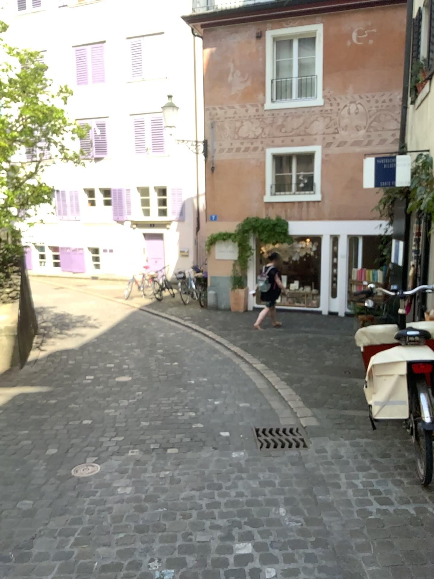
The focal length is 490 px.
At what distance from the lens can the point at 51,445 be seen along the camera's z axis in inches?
146

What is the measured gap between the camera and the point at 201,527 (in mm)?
2535

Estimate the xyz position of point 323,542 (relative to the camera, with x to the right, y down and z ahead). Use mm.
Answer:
(512, 1239, 2359)

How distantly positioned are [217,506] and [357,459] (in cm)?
110

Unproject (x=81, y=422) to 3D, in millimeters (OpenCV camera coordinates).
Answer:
(-1177, 1165, 4184)

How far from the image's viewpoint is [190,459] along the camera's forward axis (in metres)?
3.40

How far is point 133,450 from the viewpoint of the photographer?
357 cm

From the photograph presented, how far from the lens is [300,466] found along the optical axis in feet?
10.7

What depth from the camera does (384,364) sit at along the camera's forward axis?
2.79 metres

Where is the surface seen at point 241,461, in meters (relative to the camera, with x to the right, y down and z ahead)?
(0.17, 1.20, 3.36)

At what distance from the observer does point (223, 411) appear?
4.41m

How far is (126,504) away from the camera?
280cm

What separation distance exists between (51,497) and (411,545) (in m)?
2.01

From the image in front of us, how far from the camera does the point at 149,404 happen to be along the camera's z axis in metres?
4.62

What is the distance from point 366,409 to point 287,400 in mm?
783
